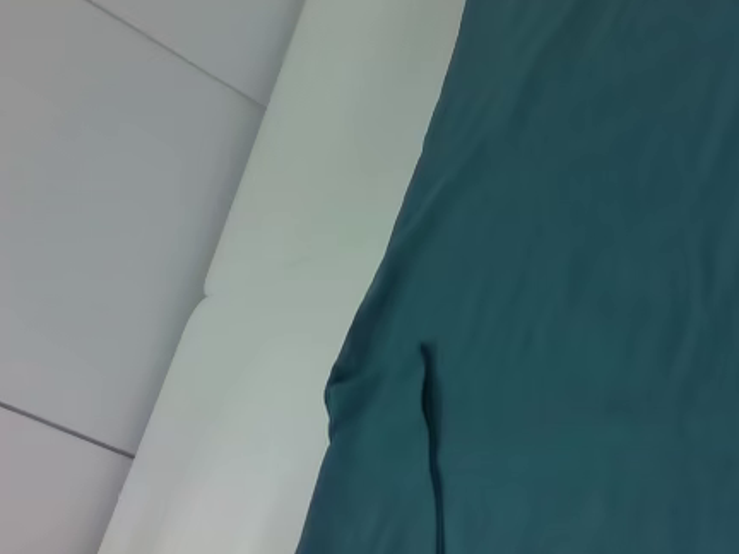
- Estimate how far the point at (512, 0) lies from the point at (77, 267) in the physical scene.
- It comes to 0.470 metres.
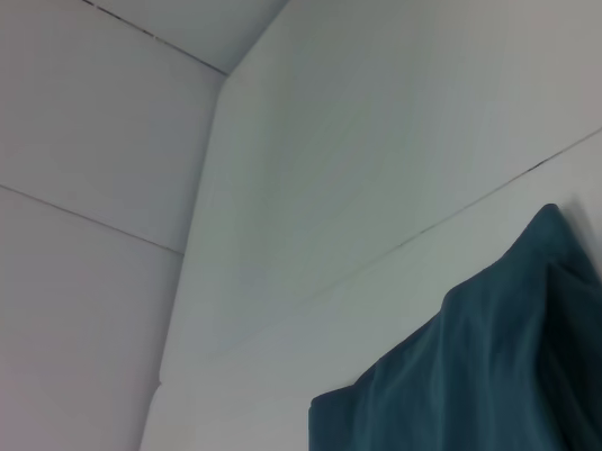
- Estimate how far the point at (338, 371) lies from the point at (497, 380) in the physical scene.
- It comes to 0.255 metres.
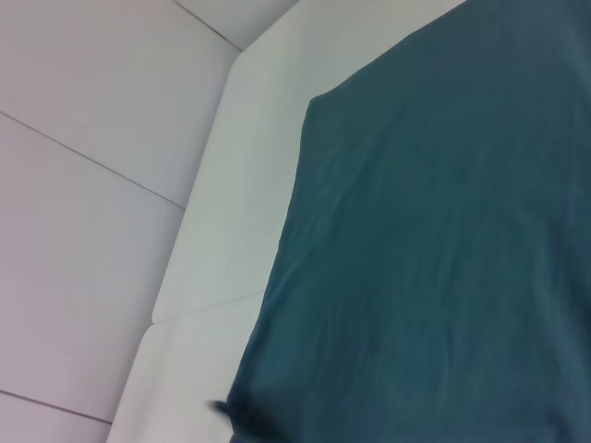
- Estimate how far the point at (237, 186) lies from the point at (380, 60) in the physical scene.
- It comes to 0.307 metres.
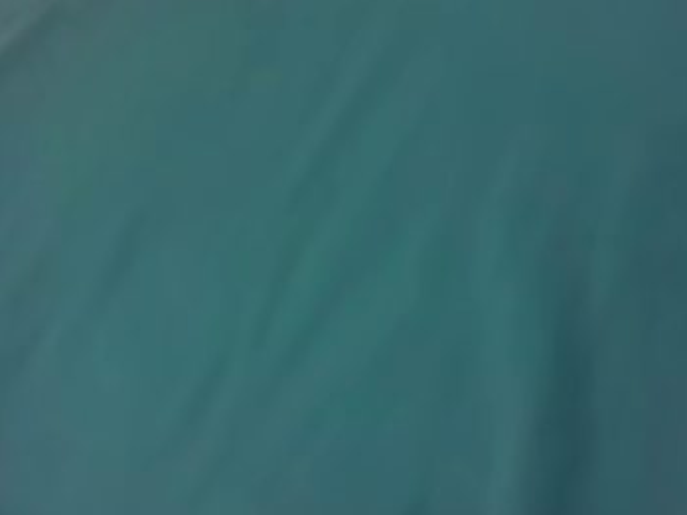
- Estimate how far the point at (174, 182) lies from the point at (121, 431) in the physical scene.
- It comes to 0.098 metres.
